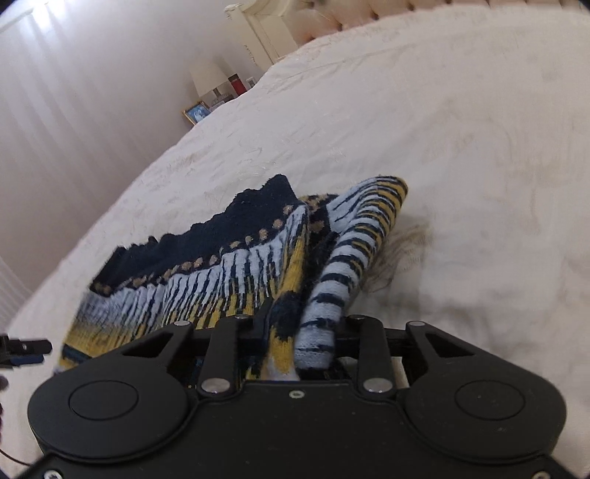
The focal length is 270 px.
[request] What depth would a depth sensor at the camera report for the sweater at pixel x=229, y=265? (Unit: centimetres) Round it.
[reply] 19
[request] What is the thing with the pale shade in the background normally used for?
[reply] It is a lamp, used to light up a room.
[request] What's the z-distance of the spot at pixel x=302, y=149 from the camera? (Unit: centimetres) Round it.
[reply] 33
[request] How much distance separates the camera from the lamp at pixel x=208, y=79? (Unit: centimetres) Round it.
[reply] 127
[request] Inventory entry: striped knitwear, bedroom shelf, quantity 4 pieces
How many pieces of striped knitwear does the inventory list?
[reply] 4 pieces
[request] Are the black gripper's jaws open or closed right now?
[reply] Partly open, with fabric between them
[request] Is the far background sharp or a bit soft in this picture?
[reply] A bit soft
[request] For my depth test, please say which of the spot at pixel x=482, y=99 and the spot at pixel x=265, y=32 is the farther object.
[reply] spot at pixel x=265, y=32
